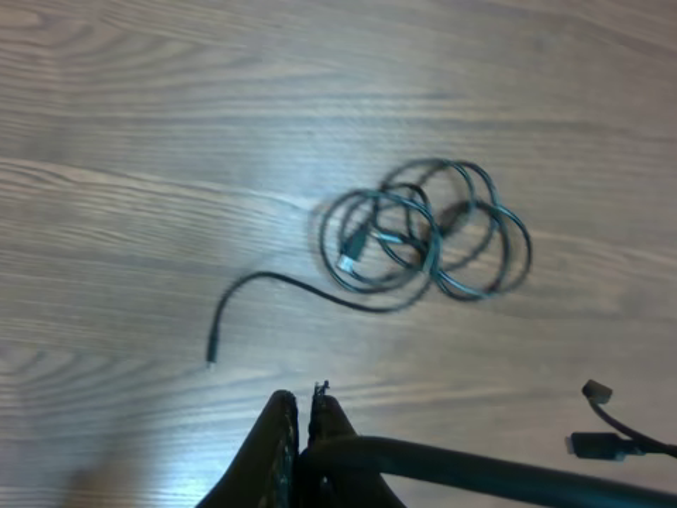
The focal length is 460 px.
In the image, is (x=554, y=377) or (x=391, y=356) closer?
(x=391, y=356)

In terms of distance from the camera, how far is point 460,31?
45.1 centimetres

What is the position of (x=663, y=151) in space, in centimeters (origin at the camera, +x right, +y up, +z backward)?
(34.7, 11.0, -51.0)

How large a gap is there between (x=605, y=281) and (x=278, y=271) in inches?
13.67

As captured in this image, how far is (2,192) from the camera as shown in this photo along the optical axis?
36.5 centimetres

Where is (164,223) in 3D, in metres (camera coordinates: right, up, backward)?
(-0.155, 0.027, -0.397)

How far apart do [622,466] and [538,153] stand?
356 millimetres

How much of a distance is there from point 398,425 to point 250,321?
0.594 ft

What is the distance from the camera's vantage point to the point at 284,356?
1.402ft

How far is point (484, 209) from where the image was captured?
466 mm

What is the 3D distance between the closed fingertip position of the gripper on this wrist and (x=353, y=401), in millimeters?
368

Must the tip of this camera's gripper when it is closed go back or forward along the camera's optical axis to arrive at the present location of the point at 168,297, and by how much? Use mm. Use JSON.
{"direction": "forward", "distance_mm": 306}

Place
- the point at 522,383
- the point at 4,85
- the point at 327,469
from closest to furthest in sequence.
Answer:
the point at 327,469
the point at 4,85
the point at 522,383

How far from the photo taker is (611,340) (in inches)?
19.97

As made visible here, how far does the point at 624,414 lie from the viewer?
20.31 inches

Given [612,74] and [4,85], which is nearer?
[4,85]

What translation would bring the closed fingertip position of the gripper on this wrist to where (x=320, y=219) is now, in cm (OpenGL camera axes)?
(-1.0, 6.6, -33.4)

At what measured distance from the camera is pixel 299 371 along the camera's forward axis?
432 mm

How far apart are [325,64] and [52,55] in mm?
235

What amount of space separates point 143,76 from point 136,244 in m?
0.146

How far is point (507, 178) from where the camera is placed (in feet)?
1.541

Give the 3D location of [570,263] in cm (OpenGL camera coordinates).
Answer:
(24.0, -0.9, -49.1)

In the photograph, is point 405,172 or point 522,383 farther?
point 522,383

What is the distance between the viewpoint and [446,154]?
1.489 feet

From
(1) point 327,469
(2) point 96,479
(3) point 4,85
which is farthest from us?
(2) point 96,479

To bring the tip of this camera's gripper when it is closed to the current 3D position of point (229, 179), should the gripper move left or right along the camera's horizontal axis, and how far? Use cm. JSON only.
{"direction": "left", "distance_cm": 9.2}

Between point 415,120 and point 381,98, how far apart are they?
0.129 ft
